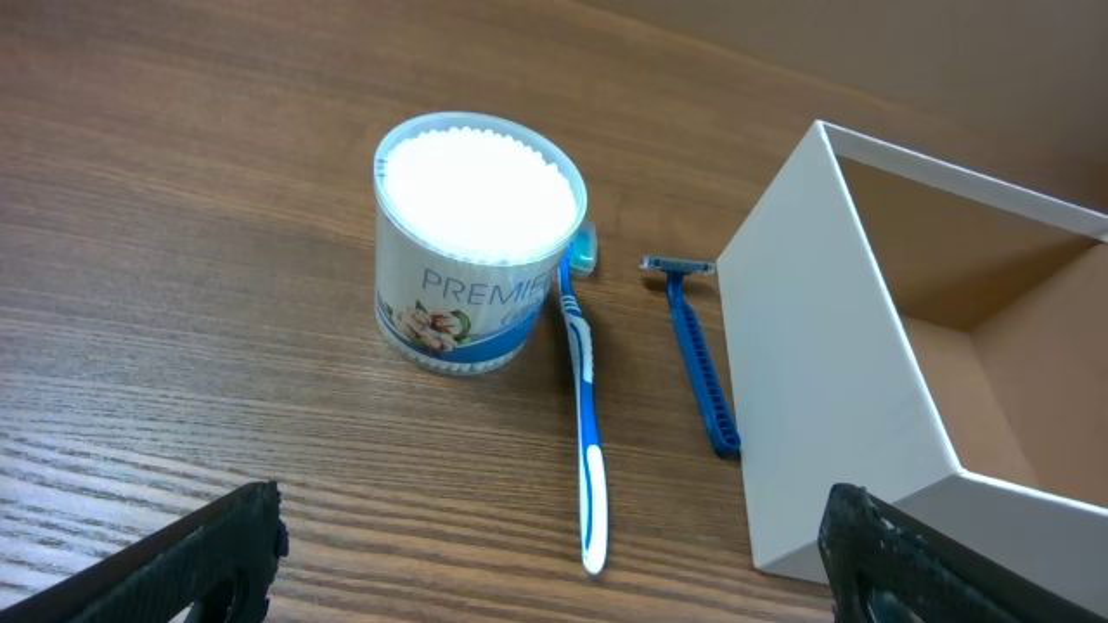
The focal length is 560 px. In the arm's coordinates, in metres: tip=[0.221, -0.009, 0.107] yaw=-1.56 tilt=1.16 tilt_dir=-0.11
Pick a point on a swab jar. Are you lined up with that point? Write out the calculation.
Swab jar: pixel (482, 198)
Where the gripper would land if lowered vertically: below the image
Error right in the image ≈ -0.016 m
Error up in the image ≈ 0.130 m
Image right, in the arm's axes = (cos(yaw), sin(yaw)) = (cos(-1.56), sin(-1.56)) = (0.011, -1.000)
Image up, in the arm's axes = (-sin(yaw), cos(yaw)) = (1.000, 0.011)
Move = error right × image right + error up × image up = -0.016 × (0.011, -1.000) + 0.130 × (1.000, 0.011) = (0.130, 0.017) m
Target = tip + move = (0.221, -0.009) + (0.130, 0.017) = (0.351, 0.008) m
Length of the move = √(0.130² + 0.017²) = 0.131 m
Lined up (within 0.02 m)? 0.131 ≥ 0.02, so no
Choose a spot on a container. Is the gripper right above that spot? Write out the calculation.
Container: pixel (459, 301)
Where the gripper would land if lowered vertically: below the image
Error right in the image ≈ -0.016 m
Error up in the image ≈ 0.101 m
Image right, in the arm's axes = (cos(yaw), sin(yaw)) = (cos(-1.56), sin(-1.56)) = (0.011, -1.000)
Image up, in the arm's axes = (-sin(yaw), cos(yaw)) = (1.000, 0.011)
Move = error right × image right + error up × image up = -0.016 × (0.011, -1.000) + 0.101 × (1.000, 0.011) = (0.101, 0.017) m
Target = tip + move = (0.221, -0.009) + (0.101, 0.017) = (0.322, 0.008) m
Length of the move = √(0.101² + 0.017²) = 0.102 m
Lined up (within 0.02 m)? 0.102 ≥ 0.02, so no
